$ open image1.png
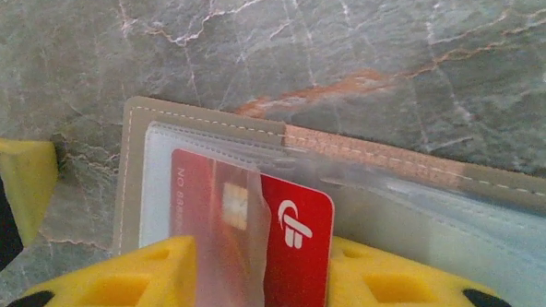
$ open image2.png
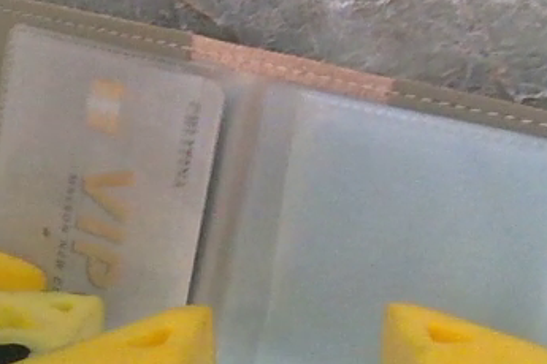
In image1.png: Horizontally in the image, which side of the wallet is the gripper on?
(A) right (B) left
(B)
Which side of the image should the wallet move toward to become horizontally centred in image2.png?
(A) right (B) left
(A)
